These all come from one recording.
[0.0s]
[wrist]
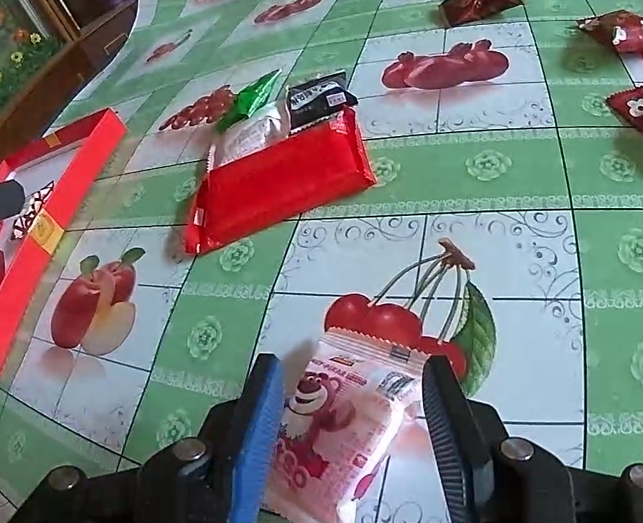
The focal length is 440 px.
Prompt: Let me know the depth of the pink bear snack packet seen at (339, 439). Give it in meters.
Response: 0.131

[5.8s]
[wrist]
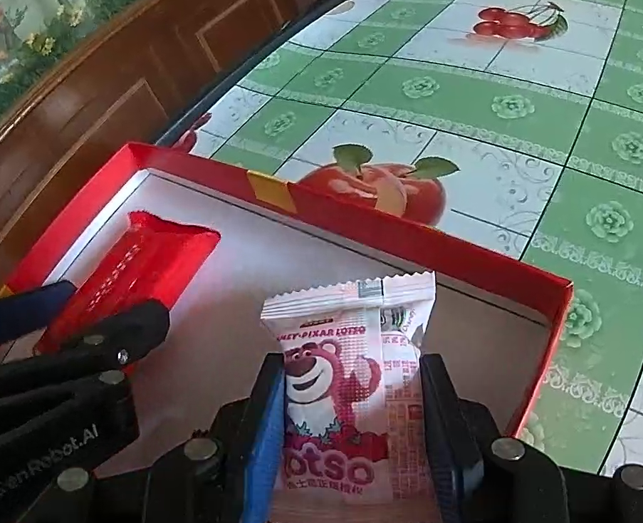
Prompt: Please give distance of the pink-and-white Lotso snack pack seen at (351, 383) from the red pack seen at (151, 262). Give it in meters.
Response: 0.120

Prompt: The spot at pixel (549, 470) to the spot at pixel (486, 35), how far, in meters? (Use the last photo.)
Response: 0.278

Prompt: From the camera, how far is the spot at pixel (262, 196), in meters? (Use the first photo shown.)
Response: 0.231

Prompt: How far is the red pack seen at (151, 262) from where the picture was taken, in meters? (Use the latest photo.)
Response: 0.188

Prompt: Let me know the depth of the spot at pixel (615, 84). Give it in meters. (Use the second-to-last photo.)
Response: 0.205

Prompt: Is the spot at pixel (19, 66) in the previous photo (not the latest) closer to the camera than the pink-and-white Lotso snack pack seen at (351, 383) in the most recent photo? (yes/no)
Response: no

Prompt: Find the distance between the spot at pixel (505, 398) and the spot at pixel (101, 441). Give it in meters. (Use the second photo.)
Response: 0.113

